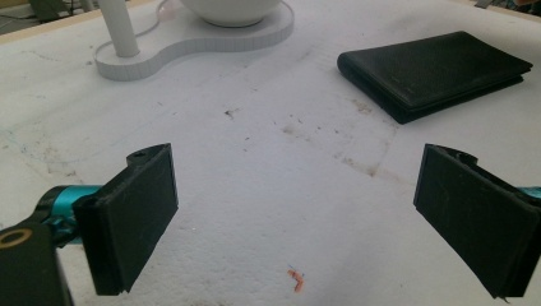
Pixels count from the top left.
- The spot at pixel (198, 161) — depth? Measure in inches. Leave out the unit.
= 7.4
- Guess how far the spot at pixel (230, 185) is from the lens. Measure in inches. Leave out the unit.
= 6.9
- i need the depth for the spot at pixel (356, 281)
Measure in inches. Leave out the unit.
= 5.5
- I want to know how far the spot at pixel (198, 161) is from the spot at pixel (216, 112). Measure in inches. Leave out the unit.
= 2.1
